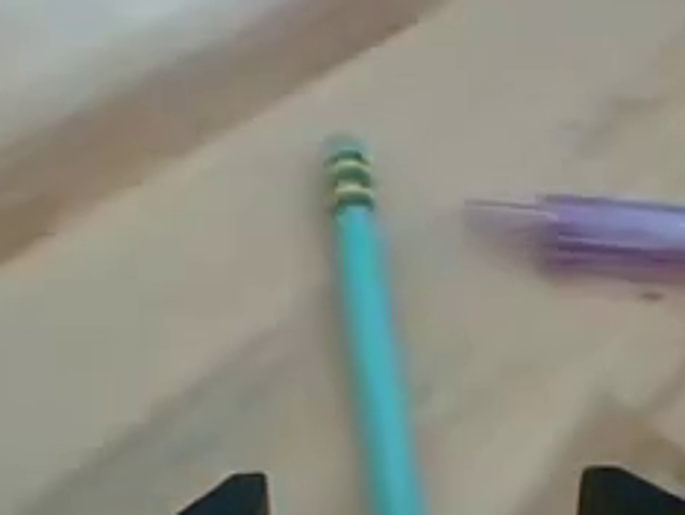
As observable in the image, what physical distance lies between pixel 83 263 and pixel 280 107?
5.6 cm

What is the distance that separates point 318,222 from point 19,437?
0.217ft

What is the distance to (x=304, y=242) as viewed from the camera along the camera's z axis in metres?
0.175

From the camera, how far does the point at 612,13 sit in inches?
8.97

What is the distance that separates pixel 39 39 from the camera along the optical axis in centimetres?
21.9

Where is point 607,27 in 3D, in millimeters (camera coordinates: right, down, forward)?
(61, -52, 224)

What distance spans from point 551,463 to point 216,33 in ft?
0.419

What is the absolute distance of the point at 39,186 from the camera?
0.607 ft

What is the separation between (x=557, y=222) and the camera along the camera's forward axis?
0.587 feet

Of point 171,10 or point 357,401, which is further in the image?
point 171,10

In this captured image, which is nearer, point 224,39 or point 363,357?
point 363,357

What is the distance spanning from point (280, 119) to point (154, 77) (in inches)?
1.22

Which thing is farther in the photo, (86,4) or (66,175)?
(86,4)

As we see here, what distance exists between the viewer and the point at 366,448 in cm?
14.4

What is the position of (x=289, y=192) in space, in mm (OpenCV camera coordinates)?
(-10, -12, 185)

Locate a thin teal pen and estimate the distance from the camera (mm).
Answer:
(383, 475), 139 mm

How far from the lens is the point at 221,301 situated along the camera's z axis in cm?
16.5

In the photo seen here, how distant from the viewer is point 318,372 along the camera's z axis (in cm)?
15.5
